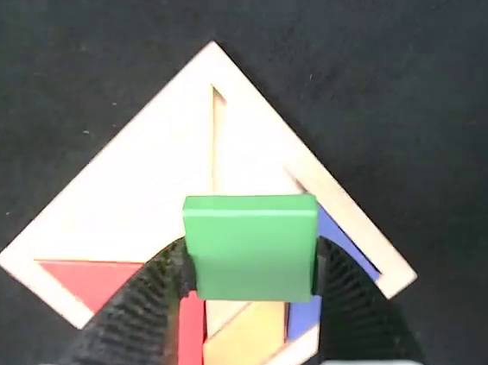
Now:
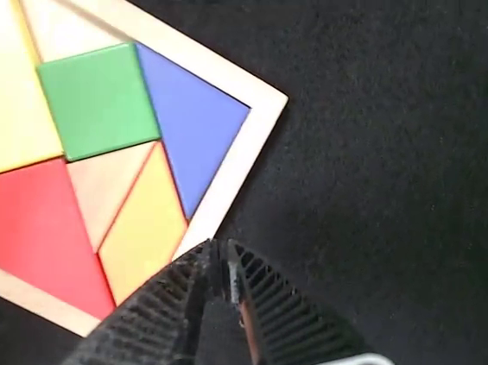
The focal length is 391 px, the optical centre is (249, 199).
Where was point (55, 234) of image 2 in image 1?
hidden
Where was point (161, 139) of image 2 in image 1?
hidden
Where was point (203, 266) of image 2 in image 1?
on the gripper
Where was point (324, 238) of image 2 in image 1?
out of view
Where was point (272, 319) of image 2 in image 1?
on the gripper
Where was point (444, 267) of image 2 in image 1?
out of view
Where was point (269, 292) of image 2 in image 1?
on the gripper
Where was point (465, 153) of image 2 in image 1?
out of view
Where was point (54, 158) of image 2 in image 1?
hidden
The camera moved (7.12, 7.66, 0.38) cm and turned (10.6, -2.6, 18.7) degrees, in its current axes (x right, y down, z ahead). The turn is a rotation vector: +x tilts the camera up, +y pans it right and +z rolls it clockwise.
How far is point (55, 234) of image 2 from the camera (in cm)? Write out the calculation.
Same point in image 1: hidden, so can't triangulate
Depth ≈ 16.1 cm
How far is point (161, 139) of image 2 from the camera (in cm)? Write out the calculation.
Same point in image 1: hidden, so can't triangulate
Depth ≈ 15.7 cm
